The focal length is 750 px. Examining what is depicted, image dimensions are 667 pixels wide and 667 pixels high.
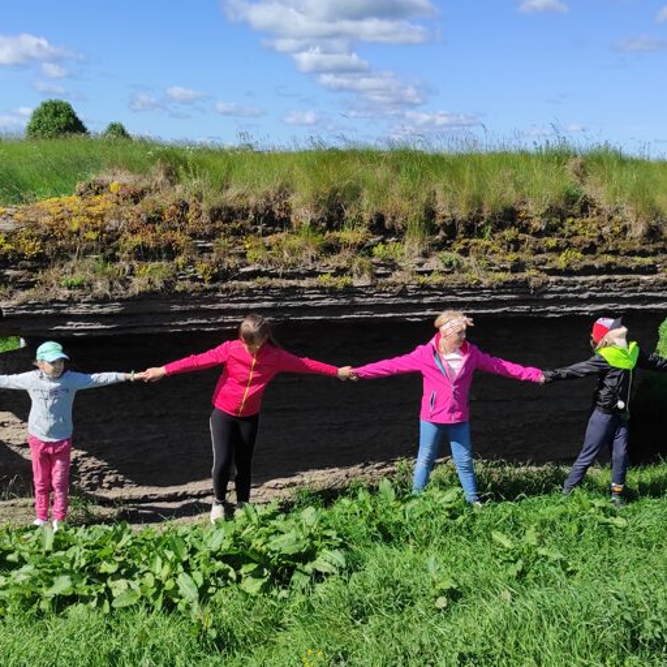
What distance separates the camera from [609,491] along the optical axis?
7247 mm

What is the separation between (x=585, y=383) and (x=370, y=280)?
116 inches

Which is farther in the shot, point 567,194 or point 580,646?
point 567,194

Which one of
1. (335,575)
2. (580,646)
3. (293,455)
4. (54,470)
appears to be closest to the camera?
(580,646)

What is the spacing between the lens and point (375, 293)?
6.99m

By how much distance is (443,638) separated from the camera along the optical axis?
168 inches

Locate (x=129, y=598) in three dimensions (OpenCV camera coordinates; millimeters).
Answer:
(-1214, 1578, 4578)

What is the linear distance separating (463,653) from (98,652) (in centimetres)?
198

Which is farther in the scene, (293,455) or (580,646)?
(293,455)

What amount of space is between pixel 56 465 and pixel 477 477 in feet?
12.9

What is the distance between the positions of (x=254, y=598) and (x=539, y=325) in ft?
14.7

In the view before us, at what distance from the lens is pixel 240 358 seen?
21.3ft

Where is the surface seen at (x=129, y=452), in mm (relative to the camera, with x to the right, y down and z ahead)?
(-1944, 1135, 7289)

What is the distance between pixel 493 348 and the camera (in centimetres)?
786

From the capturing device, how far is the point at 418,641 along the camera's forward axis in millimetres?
4260

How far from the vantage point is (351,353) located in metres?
7.61

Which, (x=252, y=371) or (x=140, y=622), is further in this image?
(x=252, y=371)

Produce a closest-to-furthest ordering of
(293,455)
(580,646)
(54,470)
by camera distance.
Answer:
(580,646) → (54,470) → (293,455)

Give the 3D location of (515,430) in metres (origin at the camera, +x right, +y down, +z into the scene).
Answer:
(1.97, 1.05, 8.17)

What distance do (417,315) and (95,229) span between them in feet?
10.1

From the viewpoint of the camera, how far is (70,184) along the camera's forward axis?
8338 mm

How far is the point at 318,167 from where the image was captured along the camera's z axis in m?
7.75

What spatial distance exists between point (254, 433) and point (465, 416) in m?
1.84
